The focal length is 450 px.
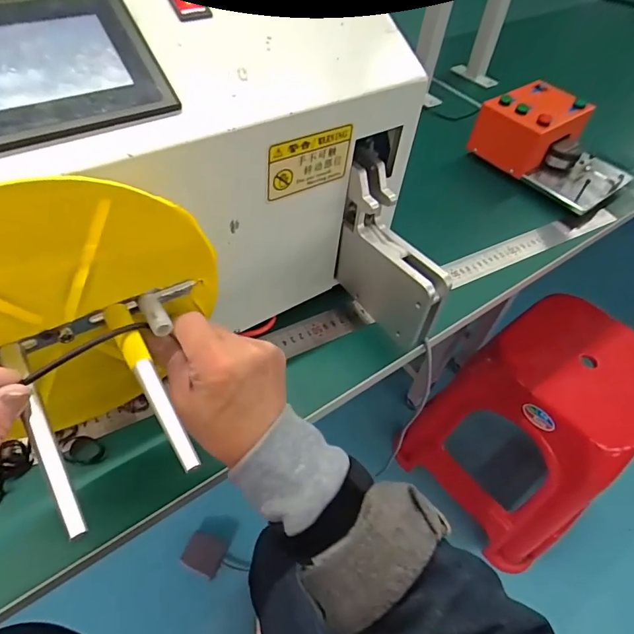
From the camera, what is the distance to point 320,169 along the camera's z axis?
376mm

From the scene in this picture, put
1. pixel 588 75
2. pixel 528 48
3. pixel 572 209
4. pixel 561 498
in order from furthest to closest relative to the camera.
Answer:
pixel 528 48 → pixel 588 75 → pixel 561 498 → pixel 572 209

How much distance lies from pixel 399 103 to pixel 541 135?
378mm

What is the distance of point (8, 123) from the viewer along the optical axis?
0.249m

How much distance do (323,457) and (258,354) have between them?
0.272 ft

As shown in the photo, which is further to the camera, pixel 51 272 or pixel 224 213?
pixel 224 213

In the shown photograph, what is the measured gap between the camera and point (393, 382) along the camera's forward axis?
1.292 metres

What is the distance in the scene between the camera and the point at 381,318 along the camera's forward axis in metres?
0.470

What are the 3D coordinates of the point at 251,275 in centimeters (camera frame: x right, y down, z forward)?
(-6.0, -3.9, 42.1)

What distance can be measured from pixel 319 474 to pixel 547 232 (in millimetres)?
529

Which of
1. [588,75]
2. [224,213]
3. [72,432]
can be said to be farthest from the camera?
[588,75]

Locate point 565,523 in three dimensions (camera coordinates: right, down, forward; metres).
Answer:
(0.495, 0.410, 0.903)

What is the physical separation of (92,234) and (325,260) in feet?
0.915

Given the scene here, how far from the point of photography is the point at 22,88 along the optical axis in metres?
0.258

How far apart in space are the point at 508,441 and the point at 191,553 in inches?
30.01

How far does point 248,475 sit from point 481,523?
92.8cm

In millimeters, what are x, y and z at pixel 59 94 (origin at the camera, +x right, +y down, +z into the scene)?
(-150, -130, 265)

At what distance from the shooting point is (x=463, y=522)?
3.523 feet

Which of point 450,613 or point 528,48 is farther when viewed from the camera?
point 528,48

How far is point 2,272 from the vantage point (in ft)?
0.737

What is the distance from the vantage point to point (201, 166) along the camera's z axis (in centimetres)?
30.7

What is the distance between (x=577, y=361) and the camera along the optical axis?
2.714 ft

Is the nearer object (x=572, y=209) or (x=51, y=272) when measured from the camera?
(x=51, y=272)
